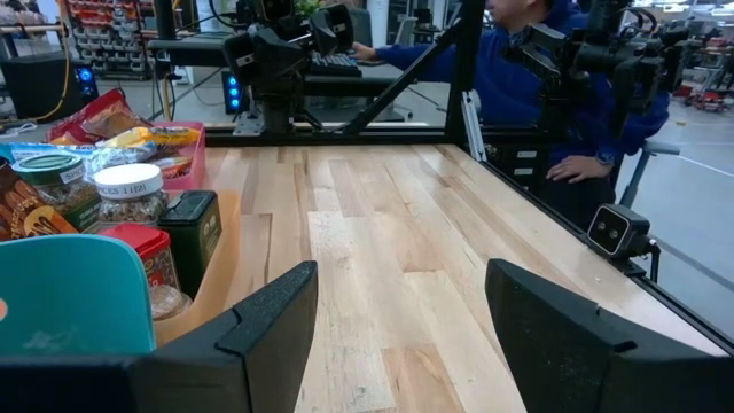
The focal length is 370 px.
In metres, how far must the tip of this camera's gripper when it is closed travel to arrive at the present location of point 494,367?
0.206

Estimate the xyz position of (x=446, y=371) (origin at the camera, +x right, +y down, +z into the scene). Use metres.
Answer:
(0.055, 0.117, 0.268)

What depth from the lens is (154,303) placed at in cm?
23.2

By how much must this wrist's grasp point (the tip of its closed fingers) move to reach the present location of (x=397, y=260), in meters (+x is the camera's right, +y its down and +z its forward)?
(0.018, 0.035, 0.281)

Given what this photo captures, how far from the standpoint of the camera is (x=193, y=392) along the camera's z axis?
44 mm

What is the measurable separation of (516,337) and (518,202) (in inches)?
19.06

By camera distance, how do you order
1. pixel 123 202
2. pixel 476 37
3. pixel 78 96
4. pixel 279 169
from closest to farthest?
pixel 123 202, pixel 279 169, pixel 476 37, pixel 78 96

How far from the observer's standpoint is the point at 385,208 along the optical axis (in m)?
0.502

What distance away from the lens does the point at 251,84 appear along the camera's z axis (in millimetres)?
511

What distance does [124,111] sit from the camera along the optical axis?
0.481 meters

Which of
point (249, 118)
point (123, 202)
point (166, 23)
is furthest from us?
point (166, 23)

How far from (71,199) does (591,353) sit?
37.2 cm

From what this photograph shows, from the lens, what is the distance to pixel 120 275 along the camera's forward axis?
0.180 m

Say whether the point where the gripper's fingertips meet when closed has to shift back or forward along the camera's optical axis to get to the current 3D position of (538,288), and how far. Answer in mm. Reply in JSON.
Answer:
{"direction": "back", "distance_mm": 26}

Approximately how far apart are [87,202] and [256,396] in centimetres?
33.9

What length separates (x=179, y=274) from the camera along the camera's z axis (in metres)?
0.290

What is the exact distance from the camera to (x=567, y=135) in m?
0.835

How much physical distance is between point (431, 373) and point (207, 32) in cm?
139.5

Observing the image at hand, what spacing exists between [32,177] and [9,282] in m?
0.147

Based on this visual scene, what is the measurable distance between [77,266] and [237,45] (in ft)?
1.266

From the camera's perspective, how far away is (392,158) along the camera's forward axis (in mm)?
684

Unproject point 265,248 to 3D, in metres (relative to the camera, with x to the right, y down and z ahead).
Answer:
(-0.113, 0.042, 0.401)

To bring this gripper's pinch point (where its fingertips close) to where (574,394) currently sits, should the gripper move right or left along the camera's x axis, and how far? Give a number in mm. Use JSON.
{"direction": "right", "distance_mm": 28}

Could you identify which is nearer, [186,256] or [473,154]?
[186,256]

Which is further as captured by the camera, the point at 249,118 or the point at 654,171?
the point at 654,171

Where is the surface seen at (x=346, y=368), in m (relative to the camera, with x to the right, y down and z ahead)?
(-0.017, 0.114, 0.266)

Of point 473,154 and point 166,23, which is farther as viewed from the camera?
point 166,23
